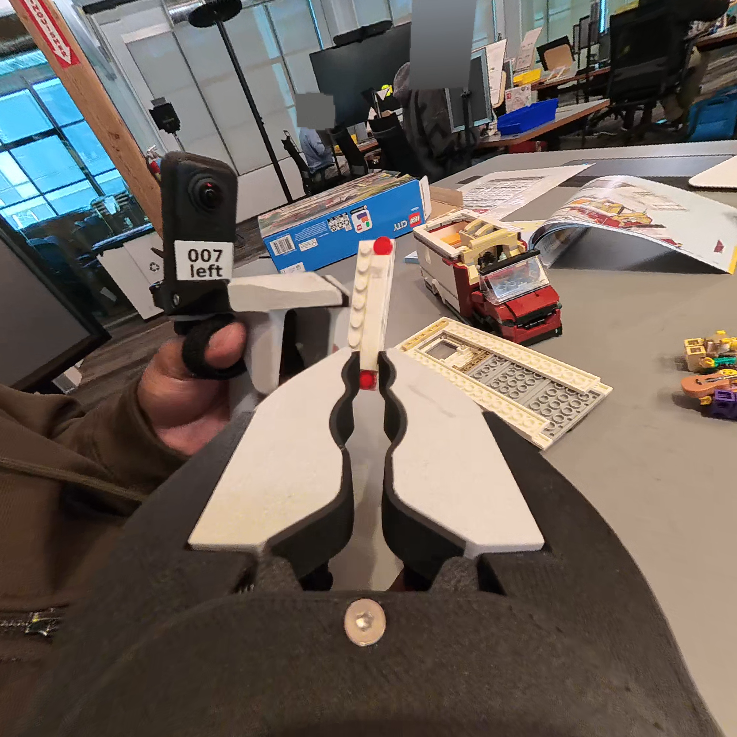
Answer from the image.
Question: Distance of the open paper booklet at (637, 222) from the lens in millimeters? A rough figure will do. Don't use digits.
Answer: Three hundred twenty-two millimetres.

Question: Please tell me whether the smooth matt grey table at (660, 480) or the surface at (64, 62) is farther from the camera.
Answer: The surface at (64, 62).

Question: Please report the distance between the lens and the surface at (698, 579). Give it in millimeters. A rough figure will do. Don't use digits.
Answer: One hundred forty millimetres.

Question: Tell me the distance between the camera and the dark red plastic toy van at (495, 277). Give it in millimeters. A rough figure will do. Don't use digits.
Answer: Two hundred seventy-seven millimetres.

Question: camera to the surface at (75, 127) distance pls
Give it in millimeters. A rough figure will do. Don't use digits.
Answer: Four thousand one hundred seventy-nine millimetres.

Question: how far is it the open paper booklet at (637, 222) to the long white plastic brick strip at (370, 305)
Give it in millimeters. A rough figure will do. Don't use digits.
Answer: Three hundred nineteen millimetres.

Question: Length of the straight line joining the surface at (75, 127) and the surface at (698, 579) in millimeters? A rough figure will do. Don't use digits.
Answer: Six thousand thirty-two millimetres.

